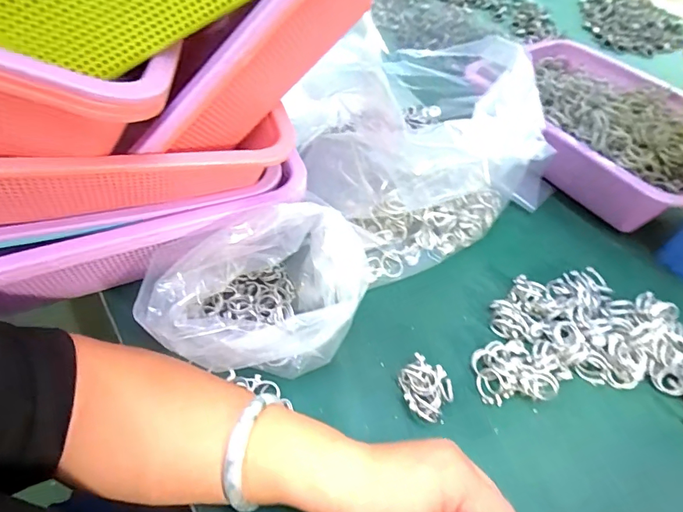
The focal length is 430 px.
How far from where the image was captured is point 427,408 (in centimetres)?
32.7

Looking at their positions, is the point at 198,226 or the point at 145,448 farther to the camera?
the point at 198,226

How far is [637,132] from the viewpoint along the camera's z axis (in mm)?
453

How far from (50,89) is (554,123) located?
0.480m

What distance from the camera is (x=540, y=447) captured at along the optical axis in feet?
1.090

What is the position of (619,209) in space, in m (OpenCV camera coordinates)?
(0.305, -0.051, 0.467)

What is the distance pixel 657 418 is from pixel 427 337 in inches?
7.75

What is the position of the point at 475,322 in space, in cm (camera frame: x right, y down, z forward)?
(12.6, 6.2, 39.8)

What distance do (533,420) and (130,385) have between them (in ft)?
0.986

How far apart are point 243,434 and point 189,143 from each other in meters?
0.203

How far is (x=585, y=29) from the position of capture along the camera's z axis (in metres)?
0.840

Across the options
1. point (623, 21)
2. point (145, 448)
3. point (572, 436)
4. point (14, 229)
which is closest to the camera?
point (145, 448)

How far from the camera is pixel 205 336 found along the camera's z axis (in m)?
0.309

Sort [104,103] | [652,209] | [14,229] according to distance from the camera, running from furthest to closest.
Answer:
1. [652,209]
2. [14,229]
3. [104,103]

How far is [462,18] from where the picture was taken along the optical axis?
767 millimetres

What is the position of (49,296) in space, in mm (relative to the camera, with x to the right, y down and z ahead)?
(-236, 33, 343)

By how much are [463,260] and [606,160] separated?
183 millimetres

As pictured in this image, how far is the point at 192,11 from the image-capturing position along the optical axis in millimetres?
237

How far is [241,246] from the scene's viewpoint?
31.8cm

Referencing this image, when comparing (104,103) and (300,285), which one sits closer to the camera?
(104,103)

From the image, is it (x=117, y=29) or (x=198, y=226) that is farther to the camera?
(x=198, y=226)

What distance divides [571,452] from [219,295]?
31.2cm

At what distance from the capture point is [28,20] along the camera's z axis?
21.1 centimetres
